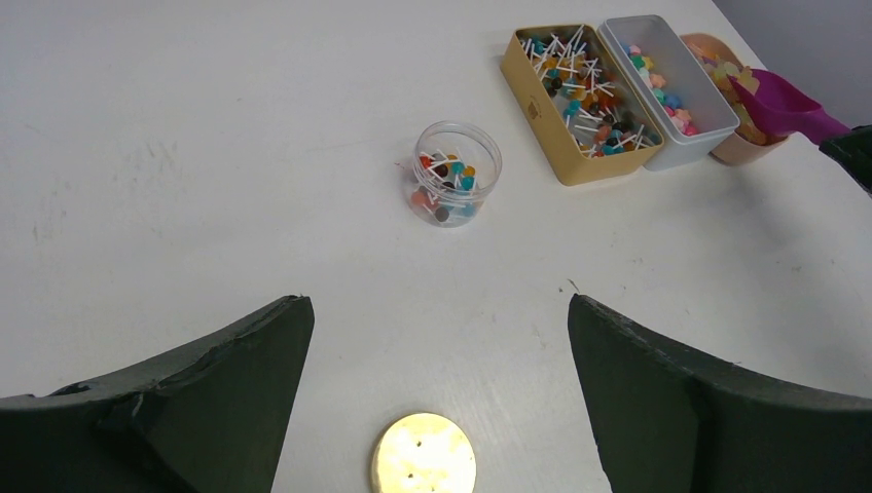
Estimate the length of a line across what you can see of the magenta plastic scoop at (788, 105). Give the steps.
True size: about 6.3 cm
Edge pixels: (768, 134), (799, 90)
Apparent size = sqrt((799 - 768)^2 + (134 - 90)^2) = 54 px
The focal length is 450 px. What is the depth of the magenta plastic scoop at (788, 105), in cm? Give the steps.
Distance = focal length * true size / apparent size = 450 * 6.3 / 54 = 52.5 cm
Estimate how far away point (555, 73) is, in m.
0.548
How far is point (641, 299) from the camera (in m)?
0.455
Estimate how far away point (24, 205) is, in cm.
37.1
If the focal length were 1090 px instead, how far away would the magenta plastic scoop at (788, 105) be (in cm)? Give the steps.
Distance = focal length * true size / apparent size = 1090 * 6.3 / 54 = 127.2 cm
